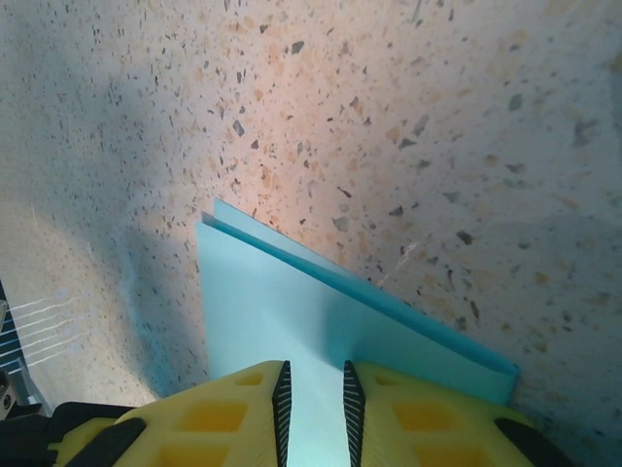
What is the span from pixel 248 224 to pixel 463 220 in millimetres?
61

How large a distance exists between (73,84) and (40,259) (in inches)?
8.50

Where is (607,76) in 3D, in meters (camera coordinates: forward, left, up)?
(0.049, -0.038, 0.021)

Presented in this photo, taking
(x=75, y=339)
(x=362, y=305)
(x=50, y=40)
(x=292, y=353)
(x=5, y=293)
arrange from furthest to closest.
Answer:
(x=5, y=293) → (x=75, y=339) → (x=50, y=40) → (x=292, y=353) → (x=362, y=305)

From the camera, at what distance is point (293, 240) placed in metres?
0.10

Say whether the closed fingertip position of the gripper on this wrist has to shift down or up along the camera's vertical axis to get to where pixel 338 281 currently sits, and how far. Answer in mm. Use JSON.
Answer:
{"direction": "up", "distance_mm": 24}

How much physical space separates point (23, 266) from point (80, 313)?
0.582ft

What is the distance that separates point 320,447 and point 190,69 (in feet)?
0.38

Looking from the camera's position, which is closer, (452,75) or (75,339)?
(452,75)

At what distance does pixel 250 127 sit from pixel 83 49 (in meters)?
0.11

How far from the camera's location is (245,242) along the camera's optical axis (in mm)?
112

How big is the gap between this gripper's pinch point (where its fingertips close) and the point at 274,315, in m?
0.03

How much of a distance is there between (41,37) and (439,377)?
0.23 m

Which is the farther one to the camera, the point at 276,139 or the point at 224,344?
the point at 224,344

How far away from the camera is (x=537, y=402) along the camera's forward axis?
65mm

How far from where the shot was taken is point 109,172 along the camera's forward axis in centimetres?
17.1

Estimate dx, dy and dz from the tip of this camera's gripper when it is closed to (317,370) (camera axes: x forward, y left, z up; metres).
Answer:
(0.010, 0.000, -0.001)

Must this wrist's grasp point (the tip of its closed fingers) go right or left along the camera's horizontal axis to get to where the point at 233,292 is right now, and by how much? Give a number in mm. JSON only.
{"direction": "left", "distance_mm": 27}

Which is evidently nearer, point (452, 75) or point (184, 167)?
point (452, 75)

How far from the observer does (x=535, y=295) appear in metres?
0.06

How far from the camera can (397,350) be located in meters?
0.08

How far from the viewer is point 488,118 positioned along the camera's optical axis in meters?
0.06

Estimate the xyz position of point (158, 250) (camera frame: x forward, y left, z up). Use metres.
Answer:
(0.154, 0.062, -0.005)

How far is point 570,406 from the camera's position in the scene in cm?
6.1

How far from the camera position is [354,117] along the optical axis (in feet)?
0.25

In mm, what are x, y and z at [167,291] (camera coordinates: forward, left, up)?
(158, 60, -22)

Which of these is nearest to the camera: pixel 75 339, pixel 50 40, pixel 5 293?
pixel 50 40
